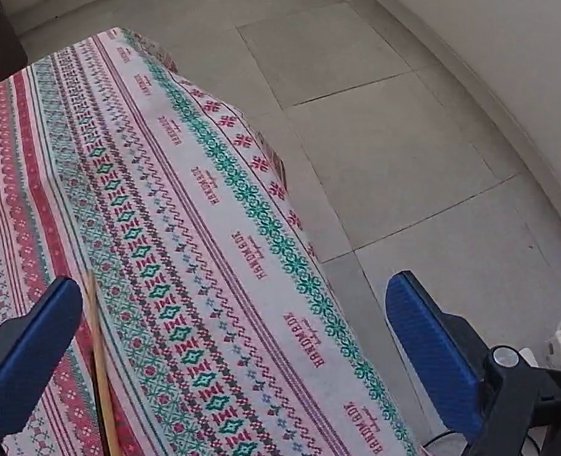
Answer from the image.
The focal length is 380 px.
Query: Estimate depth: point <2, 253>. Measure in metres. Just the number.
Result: 0.275
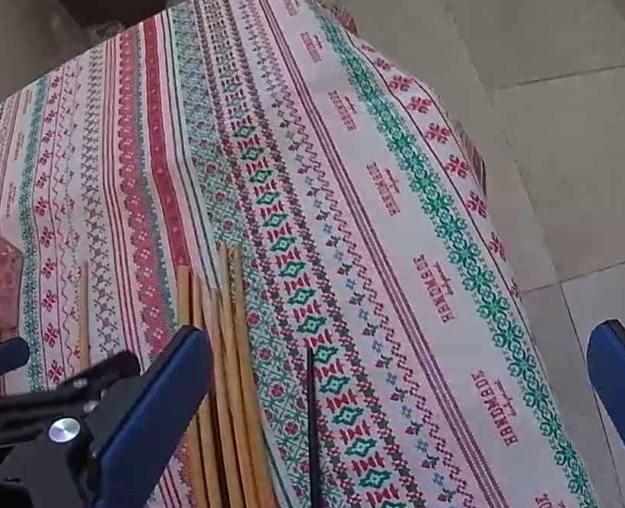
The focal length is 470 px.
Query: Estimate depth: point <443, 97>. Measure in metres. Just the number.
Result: 0.623
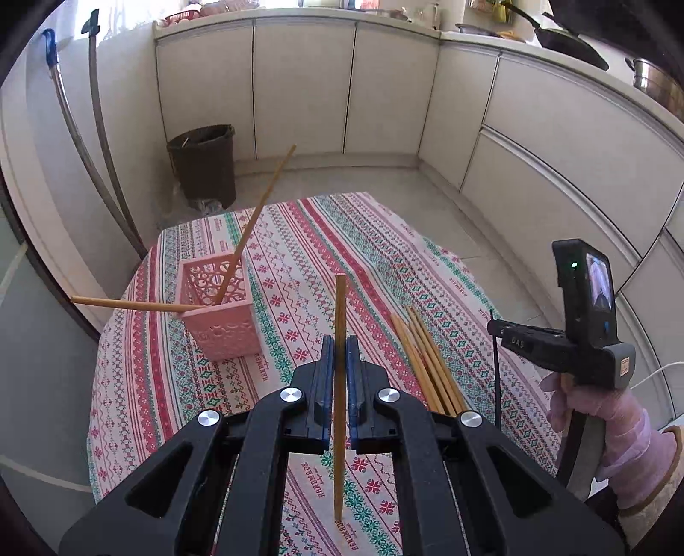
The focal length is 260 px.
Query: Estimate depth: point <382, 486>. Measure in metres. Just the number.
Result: 0.204
